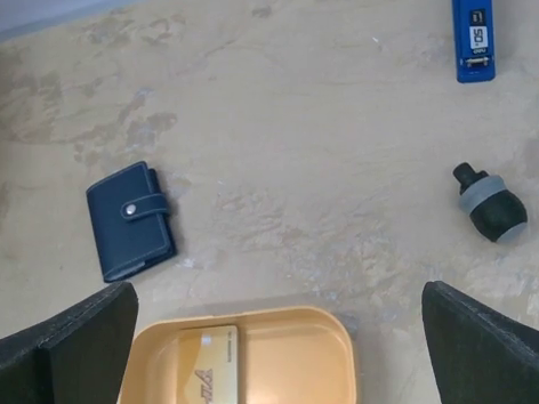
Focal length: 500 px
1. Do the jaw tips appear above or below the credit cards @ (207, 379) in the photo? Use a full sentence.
In the photo, the jaw tips are above the credit cards @ (207, 379).
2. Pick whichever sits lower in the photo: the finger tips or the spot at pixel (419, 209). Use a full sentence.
The finger tips are lower in the photo.
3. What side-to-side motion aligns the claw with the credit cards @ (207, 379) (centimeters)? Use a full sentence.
The lateral move that lines the hand up with the credit cards @ (207, 379) is 6.1 cm left.
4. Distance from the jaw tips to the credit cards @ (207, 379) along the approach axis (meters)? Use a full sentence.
For the fingertips to be even with the credit cards @ (207, 379), the arm must advance 0.083 m.
